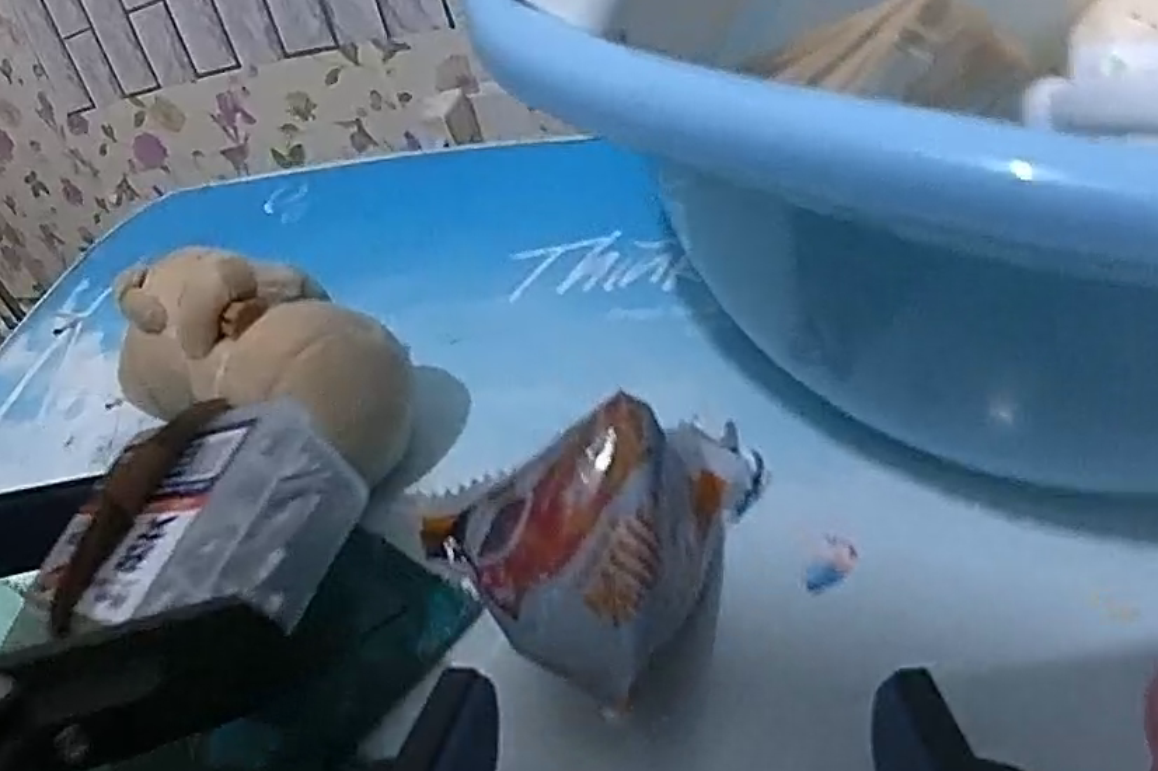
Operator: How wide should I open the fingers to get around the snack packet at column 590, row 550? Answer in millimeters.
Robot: 37 millimeters
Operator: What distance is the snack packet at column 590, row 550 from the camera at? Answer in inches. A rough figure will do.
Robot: 5 inches
